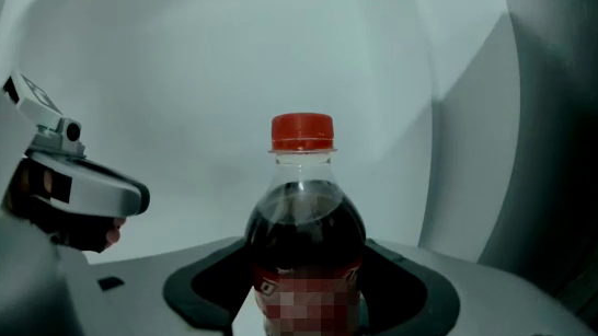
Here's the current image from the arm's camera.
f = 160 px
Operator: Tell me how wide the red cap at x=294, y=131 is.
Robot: 1.6 cm
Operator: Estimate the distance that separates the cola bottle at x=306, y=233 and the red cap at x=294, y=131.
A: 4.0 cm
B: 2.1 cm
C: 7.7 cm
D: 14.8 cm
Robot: A: 4.0 cm
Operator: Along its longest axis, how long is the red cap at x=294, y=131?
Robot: 2.7 cm
